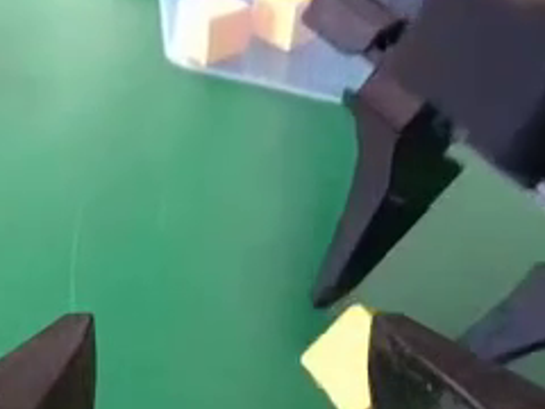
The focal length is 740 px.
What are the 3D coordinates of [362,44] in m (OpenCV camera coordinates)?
(0.028, -0.052, 0.249)

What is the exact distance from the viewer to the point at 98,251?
0.300m

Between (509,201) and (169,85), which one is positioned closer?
(509,201)

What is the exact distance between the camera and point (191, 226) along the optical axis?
31.9 centimetres

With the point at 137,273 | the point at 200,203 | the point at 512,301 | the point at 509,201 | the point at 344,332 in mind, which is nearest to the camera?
the point at 512,301

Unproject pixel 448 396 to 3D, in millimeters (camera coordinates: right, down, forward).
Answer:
(19, 21, 84)

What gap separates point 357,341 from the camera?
0.796 feet

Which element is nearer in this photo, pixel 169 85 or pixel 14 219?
pixel 14 219

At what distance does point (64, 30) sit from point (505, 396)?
1.398ft

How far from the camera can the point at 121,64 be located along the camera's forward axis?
427mm

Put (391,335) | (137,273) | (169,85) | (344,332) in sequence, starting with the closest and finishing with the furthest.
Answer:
(391,335), (344,332), (137,273), (169,85)

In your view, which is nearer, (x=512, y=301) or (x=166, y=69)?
(x=512, y=301)

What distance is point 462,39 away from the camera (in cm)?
17.7

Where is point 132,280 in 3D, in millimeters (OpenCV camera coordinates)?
(-56, 30, 288)

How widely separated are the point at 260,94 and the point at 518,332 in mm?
230

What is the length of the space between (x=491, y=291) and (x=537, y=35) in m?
0.165

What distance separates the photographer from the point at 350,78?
1.326 feet

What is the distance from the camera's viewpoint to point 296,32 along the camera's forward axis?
1.301ft

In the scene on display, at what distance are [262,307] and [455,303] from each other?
3.05 inches

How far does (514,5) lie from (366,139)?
8.9 centimetres

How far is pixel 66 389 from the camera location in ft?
0.263

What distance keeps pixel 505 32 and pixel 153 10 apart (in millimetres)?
361

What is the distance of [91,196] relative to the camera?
327 mm
